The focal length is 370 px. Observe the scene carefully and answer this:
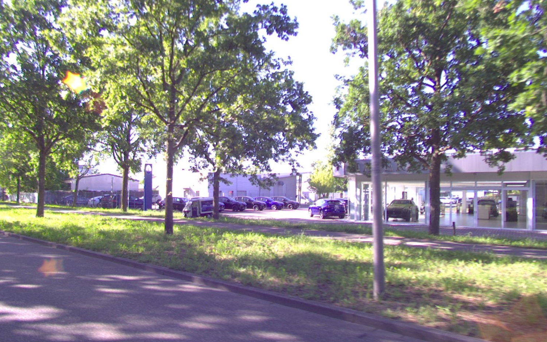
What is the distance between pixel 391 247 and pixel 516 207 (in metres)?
27.9

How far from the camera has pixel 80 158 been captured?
24904 mm

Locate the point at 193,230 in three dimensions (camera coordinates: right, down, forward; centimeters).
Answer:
(-298, 216, 1330)

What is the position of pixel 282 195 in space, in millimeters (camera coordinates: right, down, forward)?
(1453, 3986, 61191)

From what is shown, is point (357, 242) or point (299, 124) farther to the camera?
point (299, 124)

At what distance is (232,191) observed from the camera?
53.0m

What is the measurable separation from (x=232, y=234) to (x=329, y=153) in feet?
183

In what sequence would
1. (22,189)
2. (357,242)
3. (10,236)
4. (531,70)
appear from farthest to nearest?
(22,189), (10,236), (357,242), (531,70)

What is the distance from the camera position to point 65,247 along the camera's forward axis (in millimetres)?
9896

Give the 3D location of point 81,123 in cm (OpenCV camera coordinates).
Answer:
(-1080, -260, 1997)

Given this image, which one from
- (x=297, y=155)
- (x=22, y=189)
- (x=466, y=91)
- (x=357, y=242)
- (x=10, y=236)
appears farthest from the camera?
(x=22, y=189)

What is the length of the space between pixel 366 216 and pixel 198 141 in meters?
18.9

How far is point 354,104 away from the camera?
13.7 metres

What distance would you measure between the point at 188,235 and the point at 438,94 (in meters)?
9.24

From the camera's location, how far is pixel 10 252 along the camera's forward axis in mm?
9150

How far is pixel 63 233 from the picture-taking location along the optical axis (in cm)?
1203

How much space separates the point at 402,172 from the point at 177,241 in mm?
18847

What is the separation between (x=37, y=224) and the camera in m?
16.0

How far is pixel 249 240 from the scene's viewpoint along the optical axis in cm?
1026

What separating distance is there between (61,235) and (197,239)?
5.58 meters

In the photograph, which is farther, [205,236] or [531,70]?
[205,236]

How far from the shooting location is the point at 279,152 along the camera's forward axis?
21.1 m

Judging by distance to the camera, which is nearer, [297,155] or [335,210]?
[297,155]
